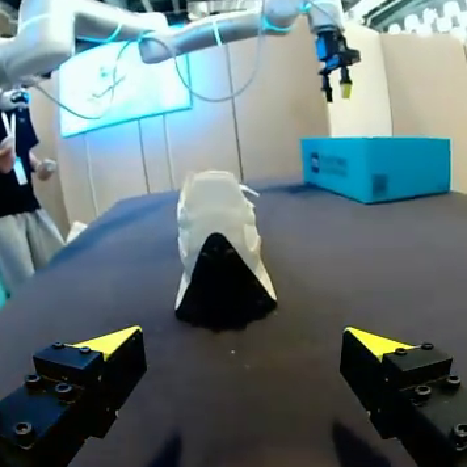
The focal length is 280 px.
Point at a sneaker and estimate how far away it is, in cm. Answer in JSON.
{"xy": [218, 249], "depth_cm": 20.8}
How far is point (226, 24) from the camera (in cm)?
62.3
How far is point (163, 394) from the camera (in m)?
0.155
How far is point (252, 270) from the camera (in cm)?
22.7
